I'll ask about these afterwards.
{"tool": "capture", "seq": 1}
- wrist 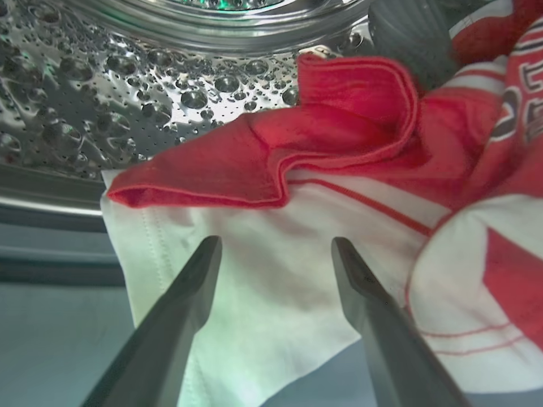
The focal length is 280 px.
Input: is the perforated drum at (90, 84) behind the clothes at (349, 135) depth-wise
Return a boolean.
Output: true
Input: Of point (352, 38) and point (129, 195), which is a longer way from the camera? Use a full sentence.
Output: Ranking point (352, 38) and point (129, 195) by depth, the farther comes out as point (352, 38).
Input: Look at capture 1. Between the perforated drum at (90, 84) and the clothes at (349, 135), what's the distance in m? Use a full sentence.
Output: A straight line from the perforated drum at (90, 84) to the clothes at (349, 135) would be 0.255 metres long.
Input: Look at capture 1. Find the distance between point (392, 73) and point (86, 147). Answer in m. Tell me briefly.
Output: Going straight from point (392, 73) to point (86, 147) covers 0.243 metres.
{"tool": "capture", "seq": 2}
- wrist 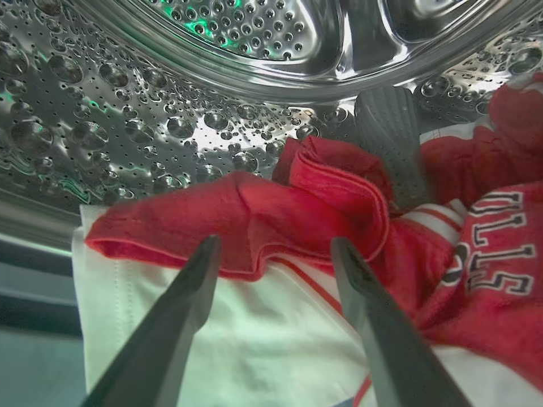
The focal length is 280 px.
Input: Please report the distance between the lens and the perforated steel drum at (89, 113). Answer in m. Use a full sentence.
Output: The perforated steel drum at (89, 113) sits 0.249 metres from the camera.
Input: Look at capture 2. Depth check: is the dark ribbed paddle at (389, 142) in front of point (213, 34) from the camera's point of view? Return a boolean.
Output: true
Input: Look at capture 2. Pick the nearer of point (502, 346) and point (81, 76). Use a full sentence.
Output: In the depth comparison of point (502, 346) and point (81, 76), the closer one is point (502, 346).
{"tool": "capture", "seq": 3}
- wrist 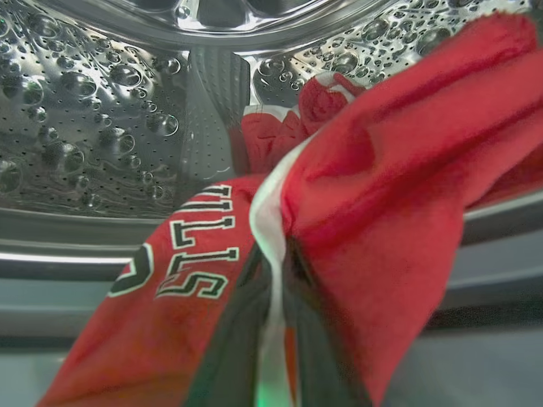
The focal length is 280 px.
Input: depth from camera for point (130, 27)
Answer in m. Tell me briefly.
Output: The distance between the lens and point (130, 27) is 0.278 metres.
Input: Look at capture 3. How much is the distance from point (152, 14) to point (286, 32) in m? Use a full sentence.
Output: A straight line from point (152, 14) to point (286, 32) would be 0.135 metres long.
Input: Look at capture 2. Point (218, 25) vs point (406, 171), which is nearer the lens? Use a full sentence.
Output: Between point (218, 25) and point (406, 171), the one more in the foreground is point (406, 171).
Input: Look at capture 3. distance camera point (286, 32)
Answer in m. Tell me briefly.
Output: Point (286, 32) sits 0.295 metres from the camera.
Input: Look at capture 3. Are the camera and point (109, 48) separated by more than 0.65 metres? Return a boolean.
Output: false
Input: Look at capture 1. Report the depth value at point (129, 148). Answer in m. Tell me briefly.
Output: Point (129, 148) sits 0.260 metres from the camera.
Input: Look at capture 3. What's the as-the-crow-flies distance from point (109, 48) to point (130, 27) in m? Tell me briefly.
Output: The distance of point (109, 48) from point (130, 27) is about 0.036 metres.
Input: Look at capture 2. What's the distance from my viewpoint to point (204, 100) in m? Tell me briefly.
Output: The camera sees point (204, 100) at a depth of 0.322 metres.
